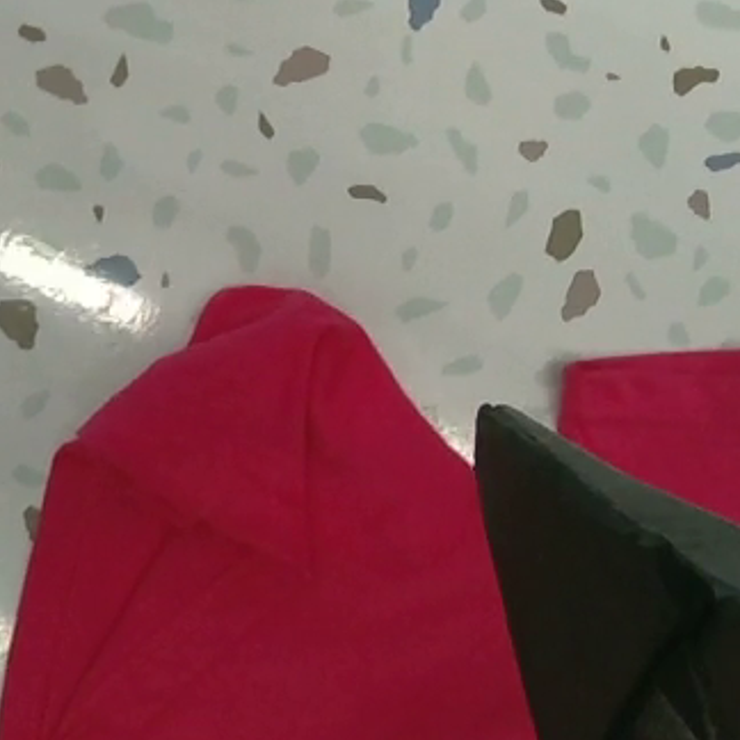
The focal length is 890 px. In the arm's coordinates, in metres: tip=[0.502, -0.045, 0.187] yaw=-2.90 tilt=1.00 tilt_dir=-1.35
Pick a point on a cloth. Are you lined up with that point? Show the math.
Cloth: pixel (259, 633)
Where the gripper would land if lowered straight down: (217, 420)
Gap right in the image: about 0.015 m
Gap up in the image: about -0.072 m
Image right, in the arm's axes = (cos(yaw), sin(yaw)) = (cos(-2.90), sin(-2.90)) = (-0.971, -0.239)
Image up, in the arm's axes = (-sin(yaw), cos(yaw)) = (0.239, -0.971)
Move = gap right * image right + gap up * image up = 0.015 * (-0.971, -0.239) + (-0.072) * (0.239, -0.971) = (-0.032, 0.066) m
New position = tip + move = (0.502, -0.045) + (-0.032, 0.066) = (0.470, 0.021) m
Length of the move = sqrt((-0.032)^2 + 0.066^2) = 0.073 m
Lined up (within 0.02 m)? 0.073 >= 0.02, so no
